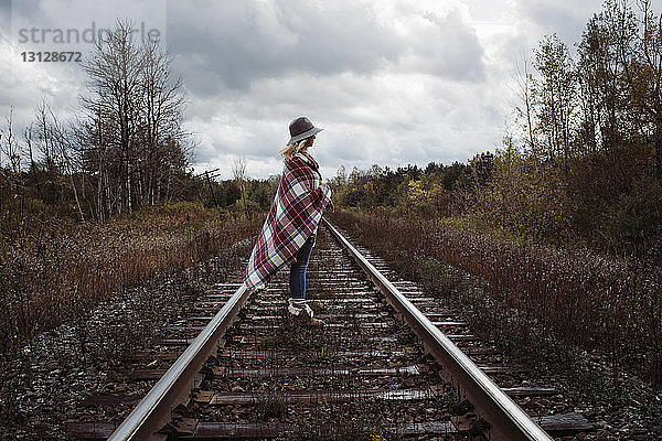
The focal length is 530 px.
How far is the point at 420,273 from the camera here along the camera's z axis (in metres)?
8.09

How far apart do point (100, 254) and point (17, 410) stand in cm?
556

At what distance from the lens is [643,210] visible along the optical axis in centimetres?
937

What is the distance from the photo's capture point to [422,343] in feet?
14.5

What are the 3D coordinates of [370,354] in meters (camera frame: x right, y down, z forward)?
(0.32, 1.08, 4.29)

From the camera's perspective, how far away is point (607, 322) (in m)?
4.44

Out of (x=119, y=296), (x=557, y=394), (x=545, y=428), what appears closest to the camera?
(x=545, y=428)

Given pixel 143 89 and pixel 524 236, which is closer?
pixel 524 236

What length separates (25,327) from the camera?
16.0ft

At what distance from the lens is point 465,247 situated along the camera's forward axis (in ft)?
30.9

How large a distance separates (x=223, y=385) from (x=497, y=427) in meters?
1.84

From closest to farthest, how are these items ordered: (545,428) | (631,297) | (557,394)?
(545,428)
(557,394)
(631,297)

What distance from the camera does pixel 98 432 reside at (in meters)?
2.86

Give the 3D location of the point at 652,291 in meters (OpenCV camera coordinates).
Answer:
(3.11, 0.69, 5.13)

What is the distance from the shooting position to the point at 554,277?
619 cm

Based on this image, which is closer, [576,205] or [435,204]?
[576,205]

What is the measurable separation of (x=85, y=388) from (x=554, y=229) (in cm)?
995

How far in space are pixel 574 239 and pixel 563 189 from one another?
1.51 metres

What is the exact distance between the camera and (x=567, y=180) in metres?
11.5

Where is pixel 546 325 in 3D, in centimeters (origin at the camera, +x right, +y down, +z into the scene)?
(195, 95, 480)

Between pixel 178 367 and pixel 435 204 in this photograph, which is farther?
pixel 435 204

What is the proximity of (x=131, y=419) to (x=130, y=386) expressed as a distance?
3.69ft

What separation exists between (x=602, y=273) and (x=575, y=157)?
6.09m
